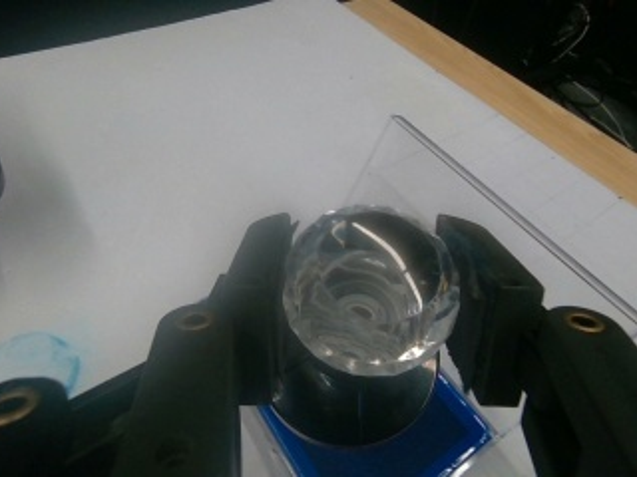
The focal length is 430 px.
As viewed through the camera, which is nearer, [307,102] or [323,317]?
[323,317]

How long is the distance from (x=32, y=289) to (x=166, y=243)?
0.242ft

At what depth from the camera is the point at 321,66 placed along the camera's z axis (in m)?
0.405

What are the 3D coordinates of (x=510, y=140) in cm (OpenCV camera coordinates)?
(16.1, -8.3, 35.8)

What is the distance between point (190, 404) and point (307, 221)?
233 millimetres

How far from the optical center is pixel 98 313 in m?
0.235

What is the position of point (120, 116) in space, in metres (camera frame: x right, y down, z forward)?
(-0.153, -0.095, 0.337)

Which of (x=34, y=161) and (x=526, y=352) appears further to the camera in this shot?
(x=34, y=161)

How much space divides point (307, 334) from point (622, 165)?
0.411 m

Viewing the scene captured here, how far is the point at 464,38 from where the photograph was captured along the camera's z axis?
4.448 ft

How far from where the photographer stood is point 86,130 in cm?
32.4

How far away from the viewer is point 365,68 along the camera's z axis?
1.343 ft

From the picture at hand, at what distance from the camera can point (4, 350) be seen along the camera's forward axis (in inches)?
8.59

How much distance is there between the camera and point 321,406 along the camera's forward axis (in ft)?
0.316

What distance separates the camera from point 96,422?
64mm

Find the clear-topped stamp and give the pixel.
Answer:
(369, 289)

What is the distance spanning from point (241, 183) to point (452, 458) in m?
0.209

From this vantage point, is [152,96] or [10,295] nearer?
[10,295]
